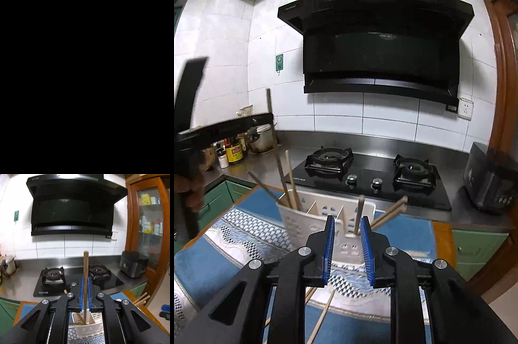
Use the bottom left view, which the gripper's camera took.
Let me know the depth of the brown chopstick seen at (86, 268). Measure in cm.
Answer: 11 cm
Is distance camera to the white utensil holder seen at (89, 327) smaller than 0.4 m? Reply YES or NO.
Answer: YES
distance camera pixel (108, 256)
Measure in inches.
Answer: 41 in
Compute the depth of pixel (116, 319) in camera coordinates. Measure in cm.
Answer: 5 cm
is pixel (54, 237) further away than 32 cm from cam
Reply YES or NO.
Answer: YES
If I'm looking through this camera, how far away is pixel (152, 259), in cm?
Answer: 70 cm
